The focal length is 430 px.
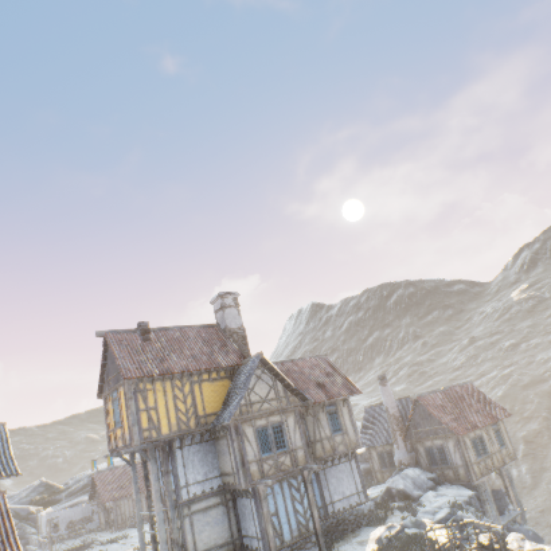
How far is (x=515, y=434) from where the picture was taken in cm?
5427

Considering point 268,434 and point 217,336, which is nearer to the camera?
point 268,434

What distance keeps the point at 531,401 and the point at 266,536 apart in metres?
54.1

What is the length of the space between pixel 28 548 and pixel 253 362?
146ft

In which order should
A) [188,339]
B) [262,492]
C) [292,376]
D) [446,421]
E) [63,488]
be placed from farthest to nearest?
[63,488] > [446,421] > [292,376] > [188,339] > [262,492]

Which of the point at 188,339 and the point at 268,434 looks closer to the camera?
the point at 268,434

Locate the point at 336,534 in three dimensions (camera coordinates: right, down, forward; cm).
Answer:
(327, 1398, 2266)

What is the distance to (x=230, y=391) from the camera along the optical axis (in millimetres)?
22679

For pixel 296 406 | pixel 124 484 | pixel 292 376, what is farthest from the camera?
pixel 124 484

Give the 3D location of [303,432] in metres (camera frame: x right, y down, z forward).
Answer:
(1.44, 8.34, 22.36)

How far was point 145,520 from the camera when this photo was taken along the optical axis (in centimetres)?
4427

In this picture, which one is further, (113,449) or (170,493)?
(113,449)

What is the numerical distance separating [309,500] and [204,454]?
5.65 metres

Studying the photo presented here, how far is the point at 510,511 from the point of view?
29.7m

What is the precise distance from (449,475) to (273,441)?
597 inches

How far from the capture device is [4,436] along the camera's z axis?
2386cm

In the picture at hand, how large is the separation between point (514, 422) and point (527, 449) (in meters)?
7.06

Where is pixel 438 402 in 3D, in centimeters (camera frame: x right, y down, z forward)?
(1186, 940, 3101)

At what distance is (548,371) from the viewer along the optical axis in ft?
214

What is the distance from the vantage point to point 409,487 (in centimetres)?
2649

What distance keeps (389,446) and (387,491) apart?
643 cm

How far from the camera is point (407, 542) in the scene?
18.5 metres

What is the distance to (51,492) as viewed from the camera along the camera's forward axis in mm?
60347
